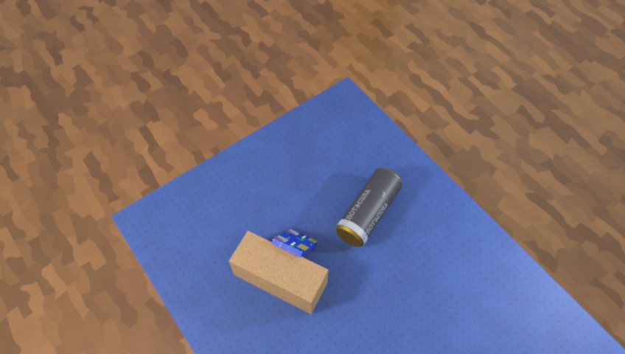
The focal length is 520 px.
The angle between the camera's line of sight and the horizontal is 60°.
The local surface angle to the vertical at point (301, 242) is 38°.
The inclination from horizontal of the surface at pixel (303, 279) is 0°.
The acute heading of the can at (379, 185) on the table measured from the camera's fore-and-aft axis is 34°.
